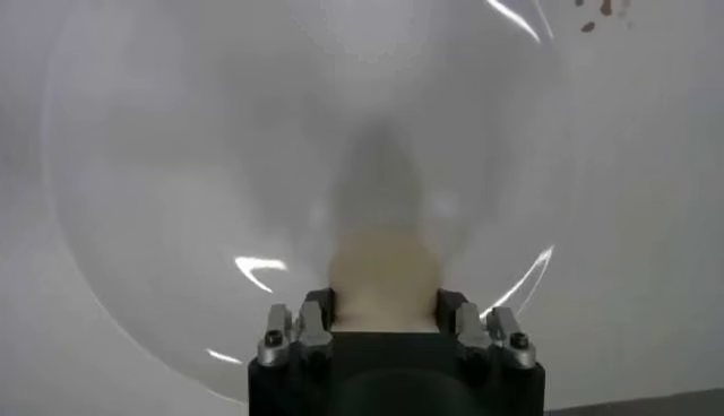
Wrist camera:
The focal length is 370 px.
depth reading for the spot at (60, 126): 21 centimeters
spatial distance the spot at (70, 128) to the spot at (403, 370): 23 centimeters
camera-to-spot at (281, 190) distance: 24 centimeters
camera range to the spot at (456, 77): 25 centimeters
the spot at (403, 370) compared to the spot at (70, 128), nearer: the spot at (403, 370)
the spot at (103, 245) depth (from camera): 22 centimeters
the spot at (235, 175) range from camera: 24 centimeters
